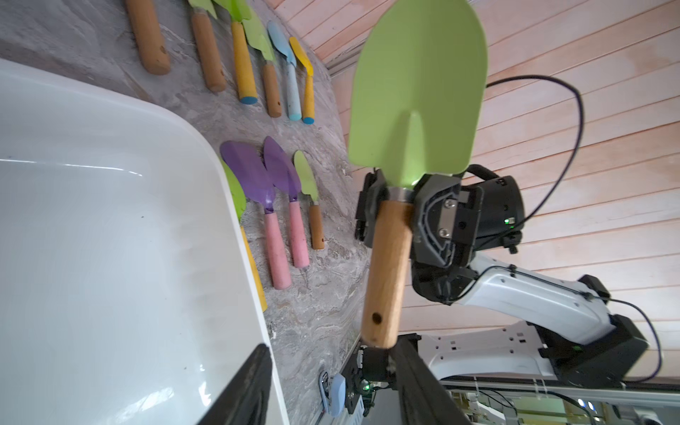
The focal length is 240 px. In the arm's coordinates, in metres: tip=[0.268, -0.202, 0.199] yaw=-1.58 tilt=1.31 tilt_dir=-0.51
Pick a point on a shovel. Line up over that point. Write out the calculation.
Shovel: pixel (417, 111)
Going straight down, the gripper lands at: (116, 360)
Error right in the image ≈ 0.006 m
Error up in the image ≈ 0.112 m
Image right, in the arm's axes = (cos(yaw), sin(yaw)) = (cos(-1.58), sin(-1.58)) = (-0.009, -1.000)
Image up, in the arm's axes = (-sin(yaw), cos(yaw)) = (1.000, -0.009)
Move = error right * image right + error up * image up = 0.006 * (-0.009, -1.000) + 0.112 * (1.000, -0.009) = (0.112, -0.007) m
Target = tip + move = (0.268, -0.202) + (0.112, -0.007) = (0.380, -0.209) m
Distance to move = sqrt(0.112^2 + (-0.007)^2) = 0.112 m
Lined up to begin with (within 0.02 m)? 0.112 >= 0.02, so no
